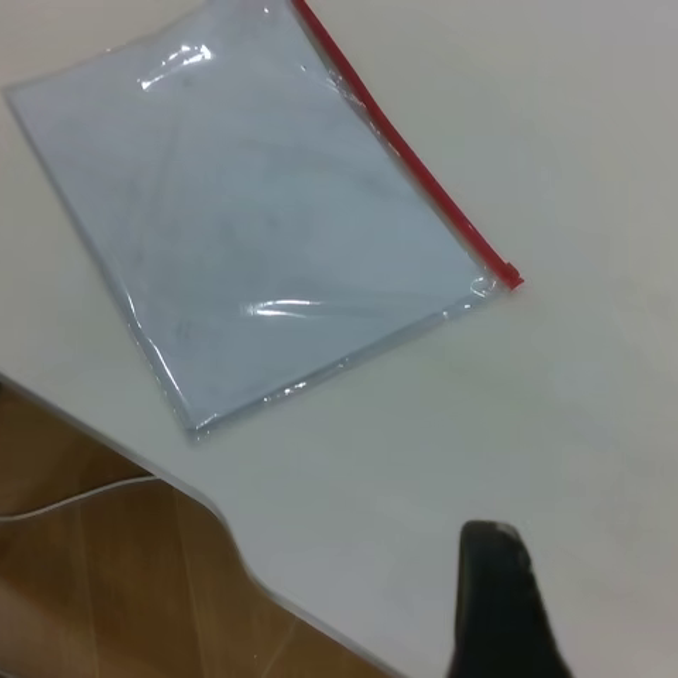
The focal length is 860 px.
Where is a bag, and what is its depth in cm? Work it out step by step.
Position in the image: (259, 228)
Opposite edges: (104, 275), (387, 120)
Size in pixels = √((387 - 104)² + (275 - 120)²) = 323 px
True size ≈ 23.1 cm
Depth = focal length × true size / size in pixels = 860 × 23.1 / 323 = 61.5 cm
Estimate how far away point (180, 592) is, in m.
1.262
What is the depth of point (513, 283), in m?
0.557
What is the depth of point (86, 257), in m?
0.560
